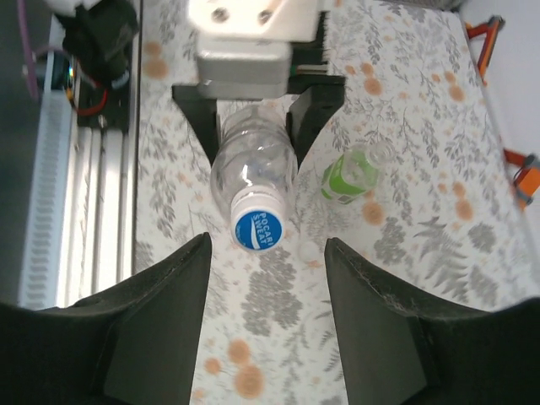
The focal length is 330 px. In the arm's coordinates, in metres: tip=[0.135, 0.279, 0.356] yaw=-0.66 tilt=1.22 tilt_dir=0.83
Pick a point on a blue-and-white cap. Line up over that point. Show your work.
Blue-and-white cap: pixel (259, 229)
Where the gripper would land: (254, 256)
Error right in the picture ≈ 0.001 m
Error up in the picture ≈ 0.013 m
Picture right, in the arm's axes = (cos(yaw), sin(yaw)) = (cos(-0.66), sin(-0.66)) = (0.790, -0.613)
Picture up, in the arm's axes = (-sin(yaw), cos(yaw)) = (0.613, 0.790)
Move = error right × picture right + error up × picture up = 0.001 × (0.790, -0.613) + 0.013 × (0.613, 0.790) = (0.009, 0.010) m
New position = tip + move = (0.135, 0.279) + (0.009, 0.010) = (0.144, 0.289) m
Length of the move = √(0.009² + 0.010²) = 0.013 m
Lined up before moving (within 0.02 m)? 0.013 < 0.02, so yes
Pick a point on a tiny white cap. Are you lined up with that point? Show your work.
Tiny white cap: pixel (308, 251)
Where the gripper would land: (254, 256)
Error right in the picture ≈ 0.141 m
Error up in the picture ≈ 0.071 m
Picture right, in the arm's axes = (cos(yaw), sin(yaw)) = (cos(-0.66), sin(-0.66)) = (0.790, -0.613)
Picture up, in the arm's axes = (-sin(yaw), cos(yaw)) = (0.613, 0.790)
Move = error right × picture right + error up × picture up = 0.141 × (0.790, -0.613) + 0.071 × (0.613, 0.790) = (0.155, -0.030) m
New position = tip + move = (0.135, 0.279) + (0.155, -0.030) = (0.290, 0.249) m
Length of the move = √(0.155² + (-0.030)²) = 0.158 m
Lined up (within 0.02 m)? 0.158 ≥ 0.02, so no
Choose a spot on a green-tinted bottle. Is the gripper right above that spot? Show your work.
Green-tinted bottle: pixel (348, 177)
Where the gripper would land: (254, 256)
Error right in the picture ≈ 0.165 m
Error up in the picture ≈ 0.154 m
Picture right, in the arm's axes = (cos(yaw), sin(yaw)) = (cos(-0.66), sin(-0.66)) = (0.790, -0.613)
Picture up, in the arm's axes = (-sin(yaw), cos(yaw)) = (0.613, 0.790)
Move = error right × picture right + error up × picture up = 0.165 × (0.790, -0.613) + 0.154 × (0.613, 0.790) = (0.225, 0.021) m
New position = tip + move = (0.135, 0.279) + (0.225, 0.021) = (0.360, 0.300) m
Length of the move = √(0.225² + 0.021²) = 0.226 m
Lined up (within 0.02 m)? 0.226 ≥ 0.02, so no
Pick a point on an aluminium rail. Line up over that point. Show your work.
Aluminium rail: pixel (75, 219)
Where the gripper would land: (254, 256)
Error right in the picture ≈ -0.195 m
Error up in the picture ≈ 0.094 m
Picture right, in the arm's axes = (cos(yaw), sin(yaw)) = (cos(-0.66), sin(-0.66)) = (0.790, -0.613)
Picture up, in the arm's axes = (-sin(yaw), cos(yaw)) = (0.613, 0.790)
Move = error right × picture right + error up × picture up = -0.195 × (0.790, -0.613) + 0.094 × (0.613, 0.790) = (-0.096, 0.194) m
New position = tip + move = (0.135, 0.279) + (-0.096, 0.194) = (0.039, 0.473) m
Length of the move = √((-0.096)² + 0.194²) = 0.216 m
Lined up before moving (within 0.02 m)? 0.216 ≥ 0.02, so no
